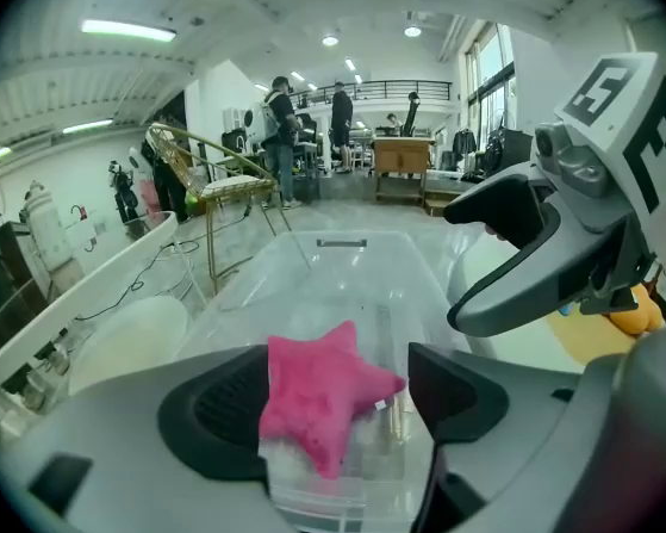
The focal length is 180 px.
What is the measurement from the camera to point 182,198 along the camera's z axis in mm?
2191

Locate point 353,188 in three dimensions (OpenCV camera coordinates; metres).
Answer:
(0.280, -1.093, 2.391)

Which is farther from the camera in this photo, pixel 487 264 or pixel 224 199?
pixel 224 199

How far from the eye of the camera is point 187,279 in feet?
3.13

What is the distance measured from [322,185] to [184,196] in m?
2.15

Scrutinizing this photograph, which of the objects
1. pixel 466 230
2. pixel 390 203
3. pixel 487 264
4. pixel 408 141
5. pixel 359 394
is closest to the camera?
pixel 359 394

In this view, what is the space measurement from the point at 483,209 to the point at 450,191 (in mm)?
2245

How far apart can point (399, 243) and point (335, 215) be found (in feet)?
4.52

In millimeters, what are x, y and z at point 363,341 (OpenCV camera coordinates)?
(99, 246, 562)

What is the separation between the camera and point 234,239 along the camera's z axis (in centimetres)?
146.3

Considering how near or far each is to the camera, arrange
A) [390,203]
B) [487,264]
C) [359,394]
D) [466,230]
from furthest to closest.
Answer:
[390,203] > [466,230] > [487,264] > [359,394]

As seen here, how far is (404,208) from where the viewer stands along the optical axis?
191.3 centimetres

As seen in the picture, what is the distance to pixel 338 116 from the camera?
266.1 centimetres

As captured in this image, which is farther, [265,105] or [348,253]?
[265,105]

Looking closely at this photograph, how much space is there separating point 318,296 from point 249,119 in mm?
1930

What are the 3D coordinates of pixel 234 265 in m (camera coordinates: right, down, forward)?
(-0.615, -0.003, 1.051)

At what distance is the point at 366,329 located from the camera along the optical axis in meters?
0.60

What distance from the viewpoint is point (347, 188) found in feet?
7.94

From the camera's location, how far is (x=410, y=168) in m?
1.71

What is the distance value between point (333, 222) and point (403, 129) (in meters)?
1.58

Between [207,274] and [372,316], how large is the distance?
0.98 metres

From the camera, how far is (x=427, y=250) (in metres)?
1.04

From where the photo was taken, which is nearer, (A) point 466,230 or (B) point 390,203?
(A) point 466,230
